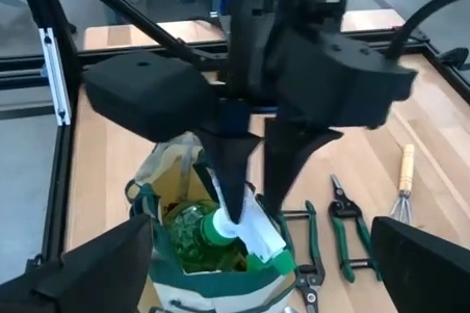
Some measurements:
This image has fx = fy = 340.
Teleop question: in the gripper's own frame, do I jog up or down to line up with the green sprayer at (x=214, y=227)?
down
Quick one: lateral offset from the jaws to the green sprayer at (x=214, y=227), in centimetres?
left: 2.7 centimetres
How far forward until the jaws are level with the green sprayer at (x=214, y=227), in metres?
0.154 metres
